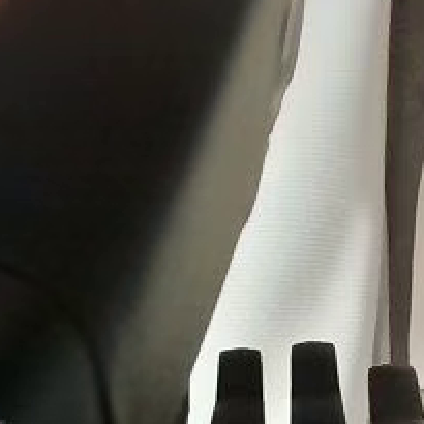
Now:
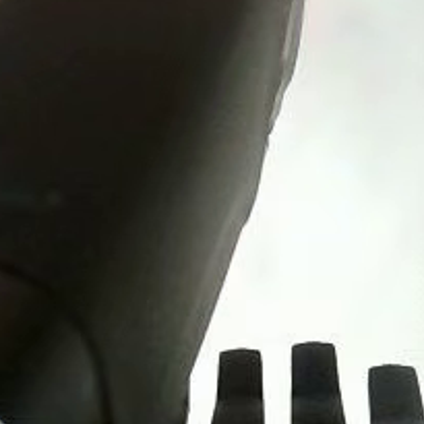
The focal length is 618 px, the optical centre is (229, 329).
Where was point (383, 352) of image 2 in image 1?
hidden
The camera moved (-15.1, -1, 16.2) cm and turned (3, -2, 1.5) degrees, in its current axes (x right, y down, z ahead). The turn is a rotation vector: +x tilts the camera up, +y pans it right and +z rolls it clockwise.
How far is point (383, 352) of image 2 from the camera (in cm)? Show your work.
Same point in image 1: hidden, so can't triangulate
Estimated depth ≈ 31.6 cm
